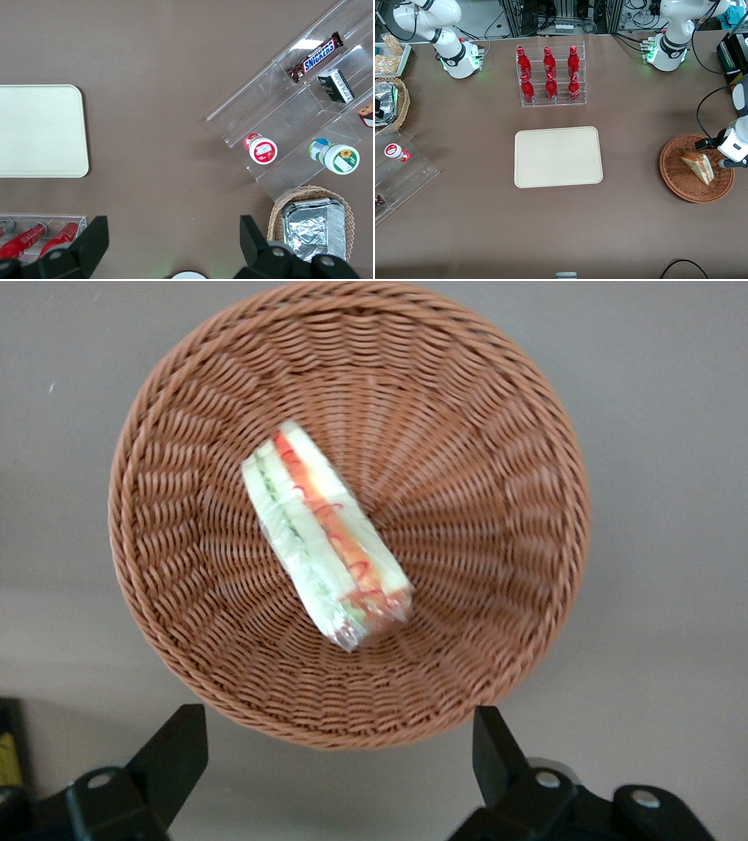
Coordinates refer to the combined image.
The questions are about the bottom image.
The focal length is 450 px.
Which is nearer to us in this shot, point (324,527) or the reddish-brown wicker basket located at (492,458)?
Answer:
point (324,527)
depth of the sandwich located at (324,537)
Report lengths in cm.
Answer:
That's 22.8 centimeters.
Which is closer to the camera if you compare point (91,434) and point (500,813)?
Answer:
Point (500,813), it seems.
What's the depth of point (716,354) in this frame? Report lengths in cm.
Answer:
I'd estimate 29.1 centimeters.
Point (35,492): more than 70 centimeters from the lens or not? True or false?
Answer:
False.
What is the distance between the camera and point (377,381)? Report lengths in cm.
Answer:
It's about 29.1 centimeters away.
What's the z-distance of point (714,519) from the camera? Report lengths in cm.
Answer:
Roughly 31.9 centimeters from the viewpoint.
